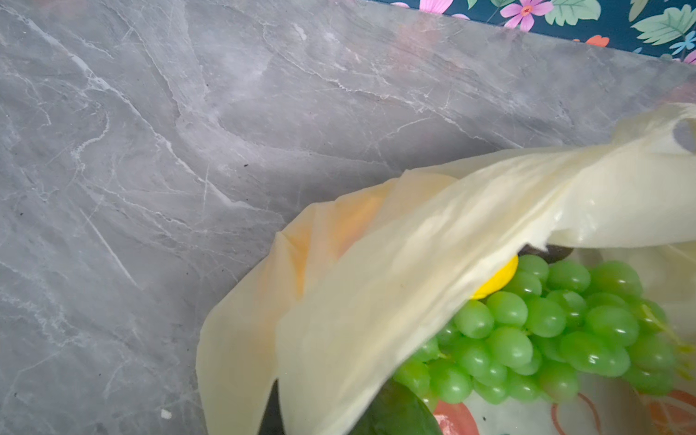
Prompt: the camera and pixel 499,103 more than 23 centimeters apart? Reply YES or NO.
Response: YES.

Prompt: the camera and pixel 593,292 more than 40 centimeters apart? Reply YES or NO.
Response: NO.

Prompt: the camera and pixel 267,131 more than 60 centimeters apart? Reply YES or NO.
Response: NO.

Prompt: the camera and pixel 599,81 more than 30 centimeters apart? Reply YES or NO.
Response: YES.

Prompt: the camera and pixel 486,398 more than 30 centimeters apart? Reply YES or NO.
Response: NO.

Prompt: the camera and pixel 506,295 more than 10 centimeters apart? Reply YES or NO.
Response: YES.

